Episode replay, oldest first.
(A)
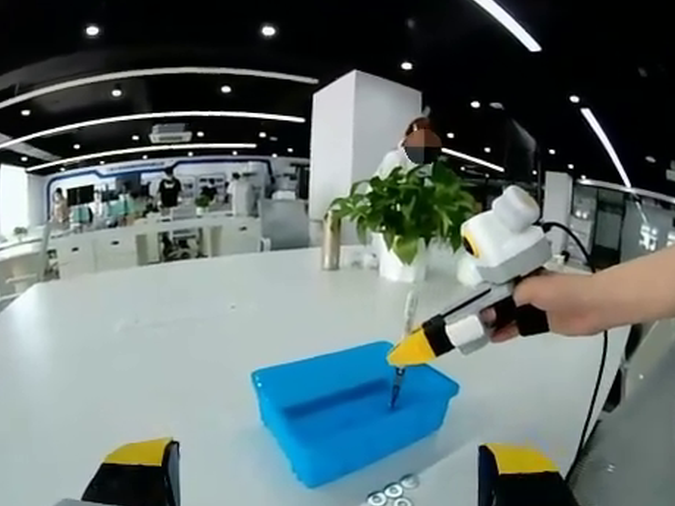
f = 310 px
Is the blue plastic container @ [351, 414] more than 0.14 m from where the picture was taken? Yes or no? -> yes
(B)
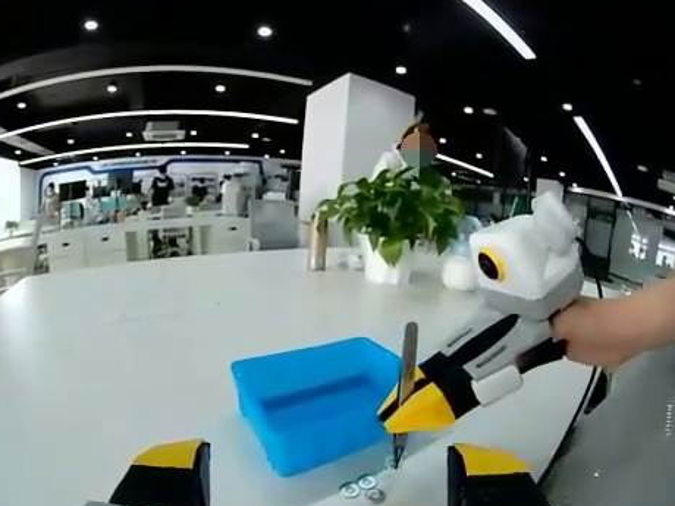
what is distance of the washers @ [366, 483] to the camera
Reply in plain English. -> Depth: 0.199 m.
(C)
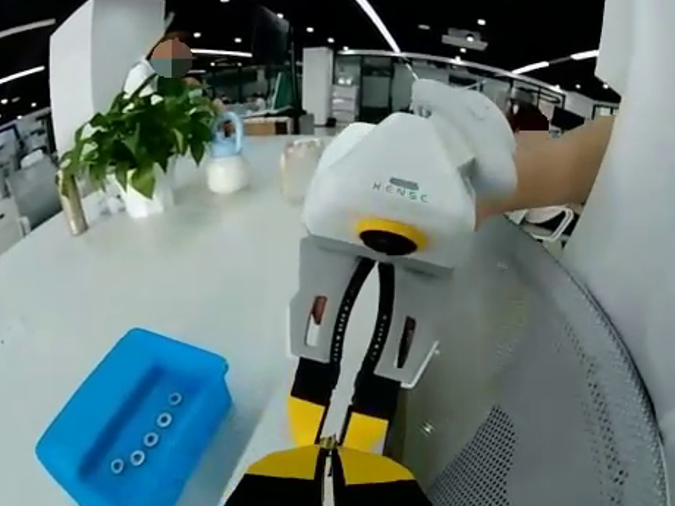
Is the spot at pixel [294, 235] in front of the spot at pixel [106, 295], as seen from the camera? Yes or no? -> no
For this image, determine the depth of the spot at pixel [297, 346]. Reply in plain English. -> The spot at pixel [297, 346] sits about 0.157 m away.
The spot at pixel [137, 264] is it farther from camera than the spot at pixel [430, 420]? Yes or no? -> yes
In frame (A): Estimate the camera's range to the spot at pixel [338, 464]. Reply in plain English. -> The camera is 0.198 m from the spot at pixel [338, 464].
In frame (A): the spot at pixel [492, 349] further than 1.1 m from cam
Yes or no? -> no
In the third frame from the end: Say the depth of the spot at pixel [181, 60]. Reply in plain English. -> 2.569 m, roughly.
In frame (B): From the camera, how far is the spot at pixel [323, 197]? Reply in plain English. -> Close to 3.315 m.
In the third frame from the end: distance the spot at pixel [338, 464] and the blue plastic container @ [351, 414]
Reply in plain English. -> About 0.092 m.
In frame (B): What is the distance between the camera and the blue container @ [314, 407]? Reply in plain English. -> 0.296 m, roughly.
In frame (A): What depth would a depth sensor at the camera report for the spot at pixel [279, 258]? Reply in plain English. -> Its depth is about 1.077 m.
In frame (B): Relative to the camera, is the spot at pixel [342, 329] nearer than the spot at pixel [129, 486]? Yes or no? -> no
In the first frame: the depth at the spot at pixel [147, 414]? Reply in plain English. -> It's roughly 0.256 m from the lens.
